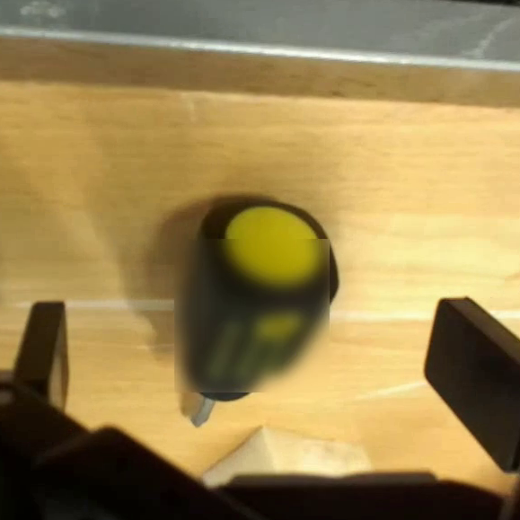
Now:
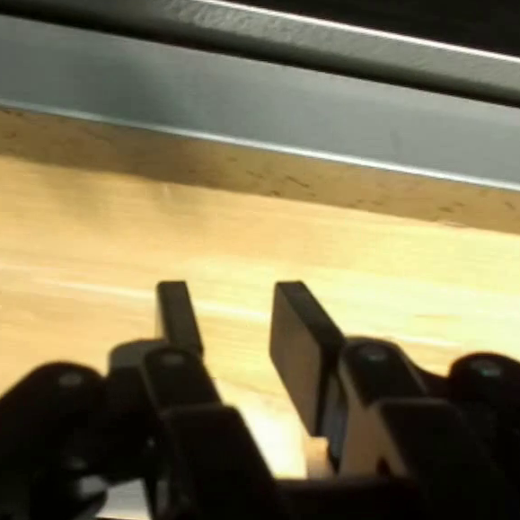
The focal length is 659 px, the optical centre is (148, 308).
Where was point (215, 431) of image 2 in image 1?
on the gripper
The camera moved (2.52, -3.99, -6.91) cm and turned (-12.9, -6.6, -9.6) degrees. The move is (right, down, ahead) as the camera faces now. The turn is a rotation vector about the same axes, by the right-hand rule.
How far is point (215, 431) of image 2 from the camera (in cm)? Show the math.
Match in image 1: it moves with the camera, so can't triangulate
Estimated depth: about 9.3 cm
